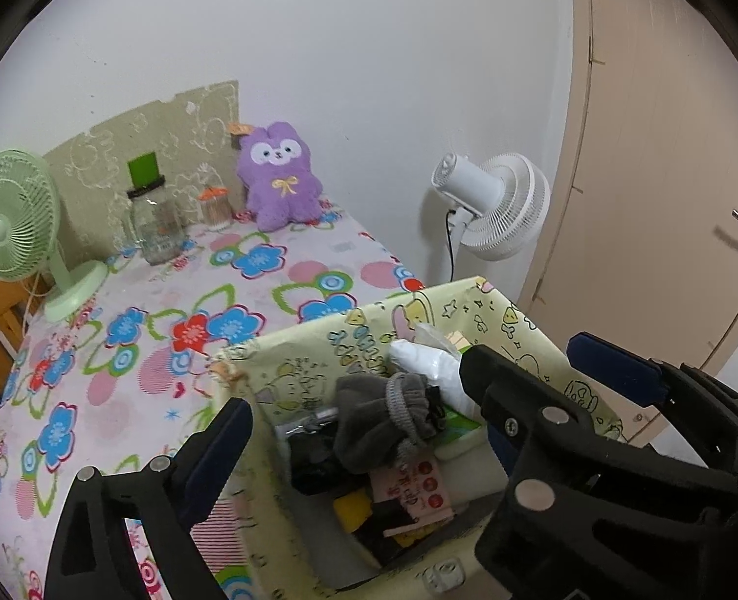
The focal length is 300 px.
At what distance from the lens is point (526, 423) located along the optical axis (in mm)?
63

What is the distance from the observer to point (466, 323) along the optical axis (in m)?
0.230

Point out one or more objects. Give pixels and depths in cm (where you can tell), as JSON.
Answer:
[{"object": "yellow cartoon-print storage box", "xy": [531, 330], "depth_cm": 17.6}, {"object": "glass jar", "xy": [155, 229]}, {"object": "white plastic-wrapped pack", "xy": [428, 361], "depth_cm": 16.3}, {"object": "purple plush bunny", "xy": [280, 174], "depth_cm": 46.7}, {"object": "green desk fan", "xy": [11, 215]}, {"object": "small orange-topped container", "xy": [214, 209], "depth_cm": 48.3}]

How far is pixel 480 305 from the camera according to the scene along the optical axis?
0.710ft

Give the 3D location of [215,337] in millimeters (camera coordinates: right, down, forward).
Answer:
(-167, 39, 298)

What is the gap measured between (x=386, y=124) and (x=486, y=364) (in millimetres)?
681

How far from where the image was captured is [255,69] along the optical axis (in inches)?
16.67

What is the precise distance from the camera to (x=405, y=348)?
0.172m

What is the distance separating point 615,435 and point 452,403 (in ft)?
0.336

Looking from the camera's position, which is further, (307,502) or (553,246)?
(553,246)

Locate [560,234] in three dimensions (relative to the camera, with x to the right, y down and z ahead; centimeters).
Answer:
(74.0, -26.3, 97.9)

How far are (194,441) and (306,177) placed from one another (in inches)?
19.49

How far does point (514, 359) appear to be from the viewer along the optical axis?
0.620 ft

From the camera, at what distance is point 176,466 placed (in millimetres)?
62

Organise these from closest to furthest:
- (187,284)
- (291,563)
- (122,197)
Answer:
(291,563) → (187,284) → (122,197)

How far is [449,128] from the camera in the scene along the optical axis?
68.8cm

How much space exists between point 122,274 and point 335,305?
0.418m

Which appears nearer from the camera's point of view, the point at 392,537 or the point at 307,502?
the point at 392,537
